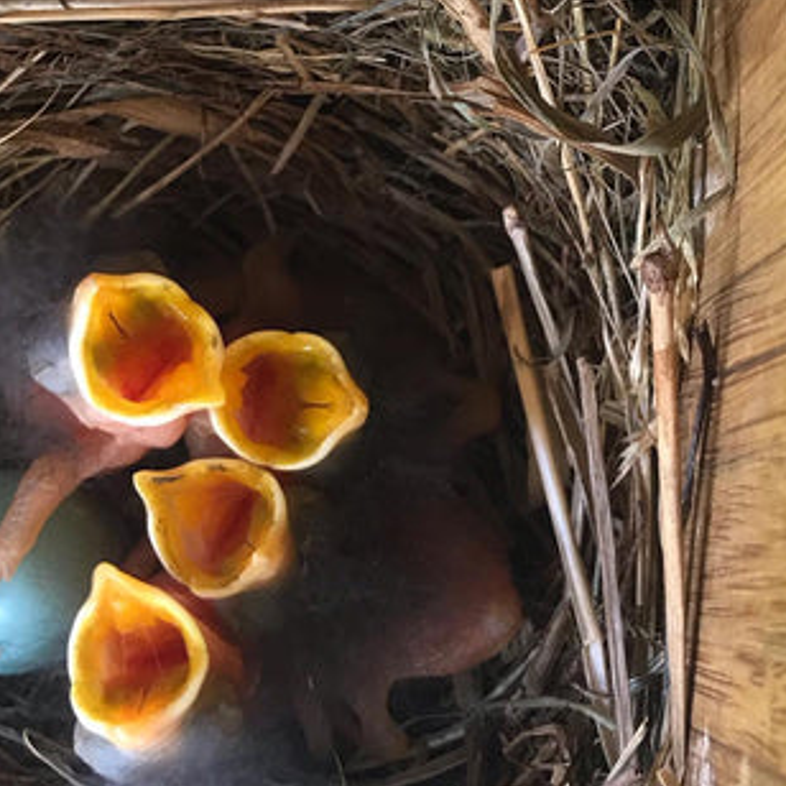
The baby bird located at (72,371) sits 0.160 meters from the camera.
The longest visible dimension of the twig located at (669,486) is 0.040 meters.
The blue egg located at (16,600) is at a depth of 0.168 meters.
